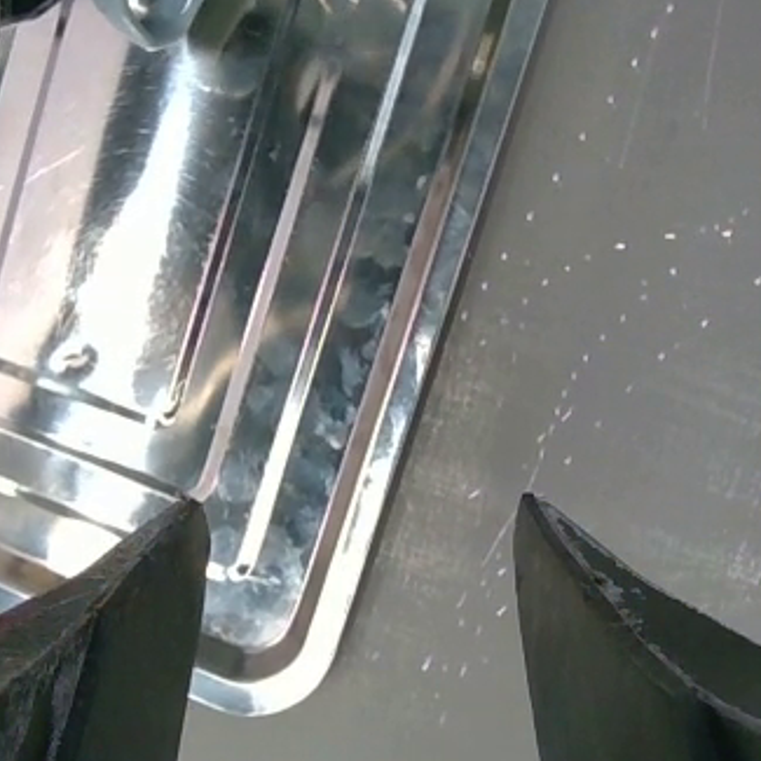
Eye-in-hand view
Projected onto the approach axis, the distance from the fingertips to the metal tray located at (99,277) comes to 173 millimetres.
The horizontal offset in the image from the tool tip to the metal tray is 101 millimetres left.
